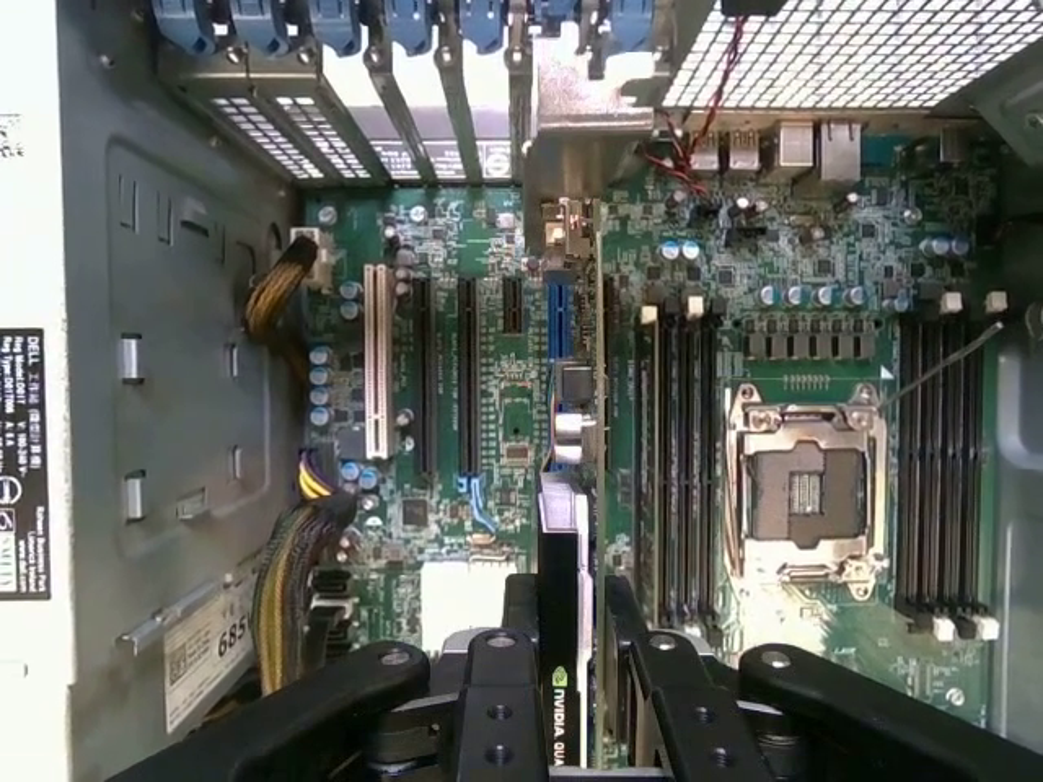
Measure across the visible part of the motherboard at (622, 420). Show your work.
Physical span ≈ 31.6 cm
Edge pixels: (309, 413), (993, 430)
Span in pixels = √((993 − 309)² + (430 − 413)²) = 684 px
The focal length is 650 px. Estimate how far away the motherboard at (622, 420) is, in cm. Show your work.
Distance = focal length × physical span / span in pixels = 650 × 31.6 / 684 = 30.0 cm
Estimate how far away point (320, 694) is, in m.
0.095
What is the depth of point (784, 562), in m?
0.298
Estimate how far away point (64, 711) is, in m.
0.157
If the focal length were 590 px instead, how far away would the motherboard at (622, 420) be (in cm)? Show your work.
Distance = focal length × physical span / span in pixels = 590 × 31.6 / 684 = 27.3 cm
